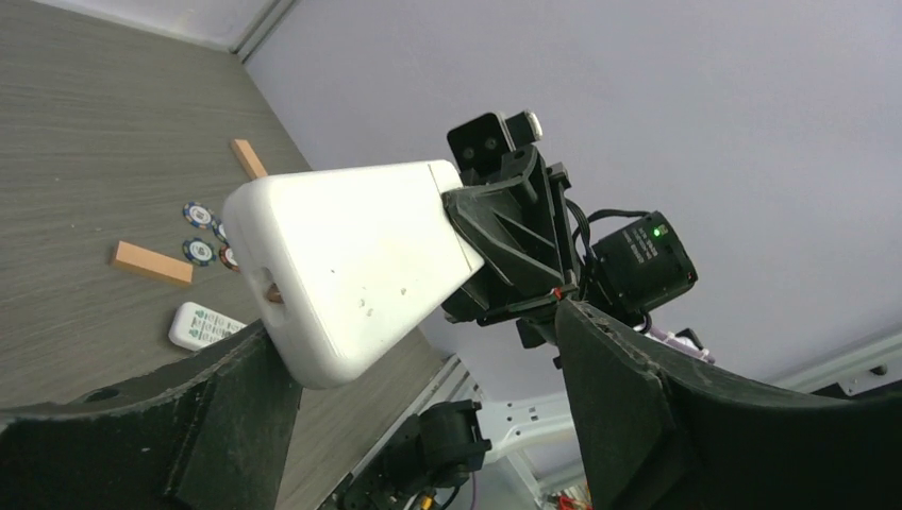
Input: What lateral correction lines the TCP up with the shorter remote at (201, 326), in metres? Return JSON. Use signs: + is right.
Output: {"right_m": -0.258}
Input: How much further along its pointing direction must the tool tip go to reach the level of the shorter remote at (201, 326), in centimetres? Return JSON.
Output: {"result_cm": 17.1}
